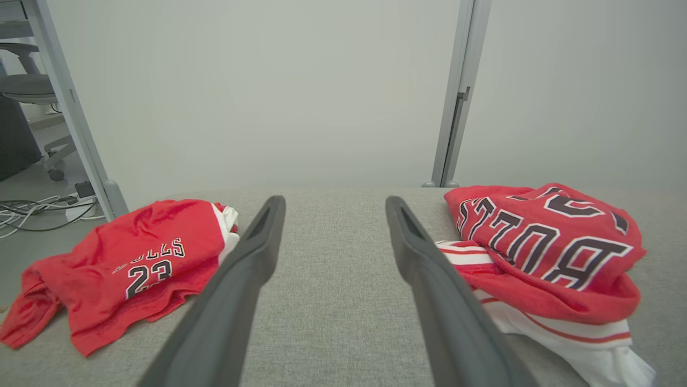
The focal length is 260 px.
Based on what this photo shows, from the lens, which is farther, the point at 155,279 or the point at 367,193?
the point at 367,193

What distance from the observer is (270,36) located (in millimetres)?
600

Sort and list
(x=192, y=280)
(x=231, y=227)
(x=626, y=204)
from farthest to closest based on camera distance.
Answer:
(x=626, y=204)
(x=231, y=227)
(x=192, y=280)

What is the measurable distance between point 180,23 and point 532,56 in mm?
832

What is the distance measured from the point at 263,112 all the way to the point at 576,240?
663 millimetres

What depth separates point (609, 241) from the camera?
17.2 cm

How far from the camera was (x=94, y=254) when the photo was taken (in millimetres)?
253

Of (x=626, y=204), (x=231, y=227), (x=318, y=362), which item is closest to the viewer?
(x=318, y=362)

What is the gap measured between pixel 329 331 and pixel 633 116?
960mm

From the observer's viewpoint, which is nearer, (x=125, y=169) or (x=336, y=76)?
(x=336, y=76)

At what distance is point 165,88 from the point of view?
65.3cm

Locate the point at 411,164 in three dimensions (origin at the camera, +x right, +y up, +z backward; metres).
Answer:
(0.196, 0.065, -0.740)

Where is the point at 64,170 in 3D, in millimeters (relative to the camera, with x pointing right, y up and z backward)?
(-1599, 100, -1437)

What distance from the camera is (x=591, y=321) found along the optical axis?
6.01 inches

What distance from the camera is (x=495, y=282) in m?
0.200

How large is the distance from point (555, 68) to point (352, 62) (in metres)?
0.495

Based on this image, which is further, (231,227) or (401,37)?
(401,37)

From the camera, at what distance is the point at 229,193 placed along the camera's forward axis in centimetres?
46.0

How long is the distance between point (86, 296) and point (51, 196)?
1.541 m

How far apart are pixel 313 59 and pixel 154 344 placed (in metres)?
0.606

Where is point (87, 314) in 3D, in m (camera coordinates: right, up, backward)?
(-0.211, -0.105, -0.206)

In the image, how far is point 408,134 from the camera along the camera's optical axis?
0.701 m

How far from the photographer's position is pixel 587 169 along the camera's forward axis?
0.733 metres
